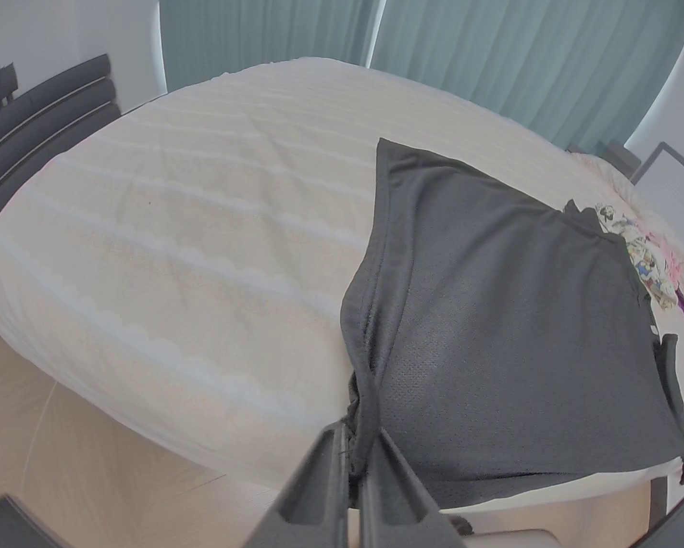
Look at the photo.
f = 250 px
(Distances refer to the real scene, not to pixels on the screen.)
The Euclidean distance from point 491,227 to point 328,275 measures 189 mm.
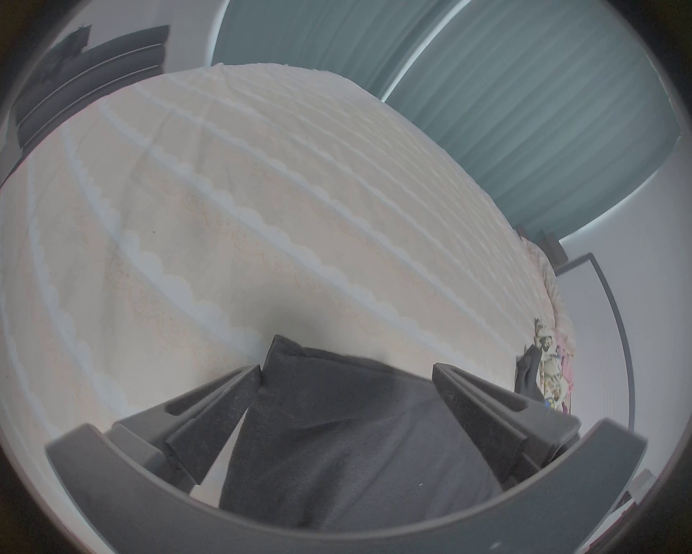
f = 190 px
The Euclidean distance from point 372,183 to point 326,325 measures 214 mm.
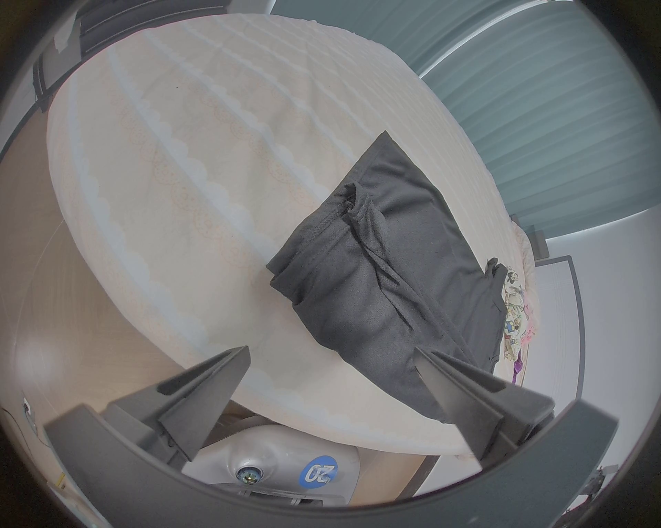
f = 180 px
The Euclidean distance from point 219,337 to point 314,298 measures 74 mm.
